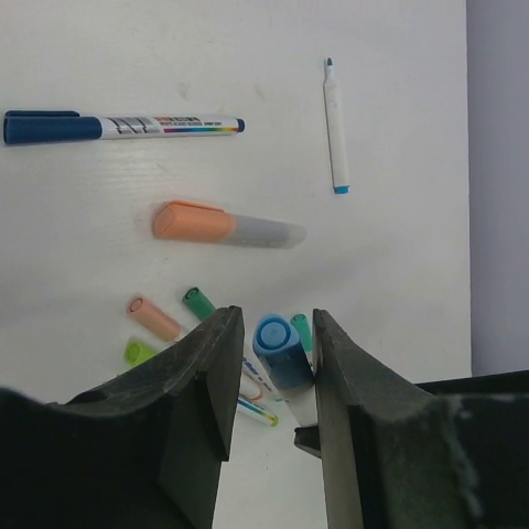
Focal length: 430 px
[request] If this photo were rotated 180 degrees, which side of the green cap near 194,300 would the light blue pen cap near 278,347 be on: right or left?
[reply] Left
[request] If this photo were flipped vertically, which side of the green cap near 194,300 would the light blue pen cap near 278,347 appear on, right or left?
[reply] Right
